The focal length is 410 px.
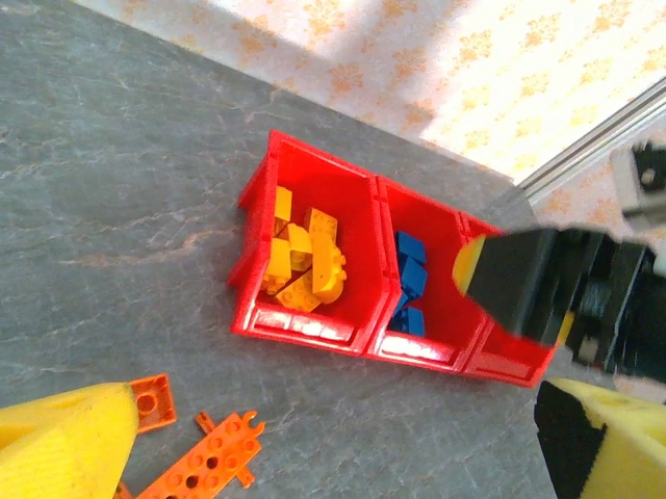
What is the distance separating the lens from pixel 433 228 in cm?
47.8

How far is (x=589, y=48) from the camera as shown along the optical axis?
606mm

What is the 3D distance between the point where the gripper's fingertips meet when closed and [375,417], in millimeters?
303

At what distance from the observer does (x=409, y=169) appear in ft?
2.061

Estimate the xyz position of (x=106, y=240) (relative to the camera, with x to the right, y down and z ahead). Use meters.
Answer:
(-0.176, -0.008, 0.323)

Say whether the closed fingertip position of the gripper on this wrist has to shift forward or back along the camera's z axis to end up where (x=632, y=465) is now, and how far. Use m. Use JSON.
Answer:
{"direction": "back", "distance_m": 0.032}

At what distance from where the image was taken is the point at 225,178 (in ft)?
1.383

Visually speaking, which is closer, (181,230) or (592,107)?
(181,230)

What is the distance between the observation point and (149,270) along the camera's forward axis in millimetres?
329

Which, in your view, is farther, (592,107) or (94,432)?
(592,107)

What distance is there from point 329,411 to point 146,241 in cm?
21.1

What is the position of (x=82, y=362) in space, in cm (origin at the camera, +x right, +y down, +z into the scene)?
(-16.4, 7.5, 27.2)

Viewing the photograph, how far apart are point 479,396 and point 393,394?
12.3 centimetres

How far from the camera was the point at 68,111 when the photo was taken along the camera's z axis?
0.364 m

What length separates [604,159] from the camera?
750mm

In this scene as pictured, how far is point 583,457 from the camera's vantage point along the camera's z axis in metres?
0.074

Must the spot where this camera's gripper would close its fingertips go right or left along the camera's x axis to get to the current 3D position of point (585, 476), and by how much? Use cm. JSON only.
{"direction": "right", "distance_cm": 4.6}

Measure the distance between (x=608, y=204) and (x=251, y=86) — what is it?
65.2 centimetres

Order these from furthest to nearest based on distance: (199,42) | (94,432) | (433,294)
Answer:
(199,42)
(433,294)
(94,432)

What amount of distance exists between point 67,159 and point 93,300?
13.1 cm

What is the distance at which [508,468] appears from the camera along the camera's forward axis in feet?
1.386

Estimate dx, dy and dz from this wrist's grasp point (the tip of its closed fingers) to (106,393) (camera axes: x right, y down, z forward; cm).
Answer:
(-4.9, -0.4, -0.7)

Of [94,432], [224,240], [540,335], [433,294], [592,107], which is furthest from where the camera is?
[592,107]

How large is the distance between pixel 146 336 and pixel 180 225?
4.21 inches

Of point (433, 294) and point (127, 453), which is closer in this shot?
point (127, 453)

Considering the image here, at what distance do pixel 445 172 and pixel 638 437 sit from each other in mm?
663

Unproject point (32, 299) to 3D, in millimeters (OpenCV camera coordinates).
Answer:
(-200, 34, 275)
